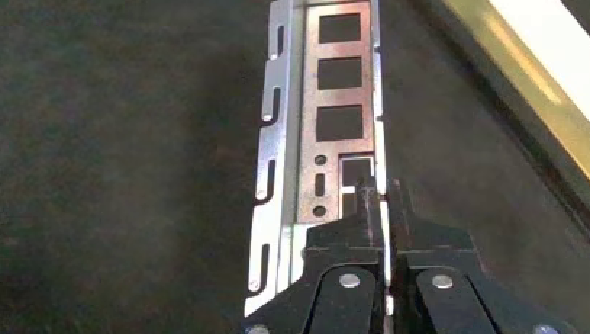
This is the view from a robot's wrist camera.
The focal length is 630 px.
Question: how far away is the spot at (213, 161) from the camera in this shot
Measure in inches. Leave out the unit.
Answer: 11.4

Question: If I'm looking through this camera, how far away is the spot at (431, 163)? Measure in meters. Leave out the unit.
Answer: 0.351

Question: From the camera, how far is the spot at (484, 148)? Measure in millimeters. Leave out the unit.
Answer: 377

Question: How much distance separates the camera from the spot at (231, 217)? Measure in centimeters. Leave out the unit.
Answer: 28.1

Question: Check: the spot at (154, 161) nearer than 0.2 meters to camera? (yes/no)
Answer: no

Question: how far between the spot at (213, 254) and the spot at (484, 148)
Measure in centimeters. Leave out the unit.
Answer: 19.0

